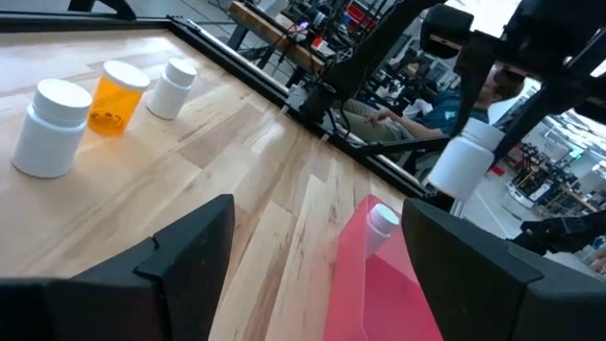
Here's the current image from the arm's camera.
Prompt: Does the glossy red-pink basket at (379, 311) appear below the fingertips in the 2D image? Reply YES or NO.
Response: YES

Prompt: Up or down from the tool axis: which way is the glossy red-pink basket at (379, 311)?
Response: down

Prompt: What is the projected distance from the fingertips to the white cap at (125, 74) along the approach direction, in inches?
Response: 9.5 in

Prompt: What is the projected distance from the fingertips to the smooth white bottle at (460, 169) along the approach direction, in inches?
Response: 7.3 in

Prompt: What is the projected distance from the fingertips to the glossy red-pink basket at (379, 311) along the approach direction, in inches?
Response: 7.8 in

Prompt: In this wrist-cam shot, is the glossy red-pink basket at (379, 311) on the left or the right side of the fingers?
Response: right

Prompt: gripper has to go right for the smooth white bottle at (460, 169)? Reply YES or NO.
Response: YES

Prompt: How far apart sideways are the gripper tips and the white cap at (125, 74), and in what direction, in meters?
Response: 0.176 m left

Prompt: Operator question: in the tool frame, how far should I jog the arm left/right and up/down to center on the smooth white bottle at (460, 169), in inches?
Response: 5.5 in right, 2.3 in down

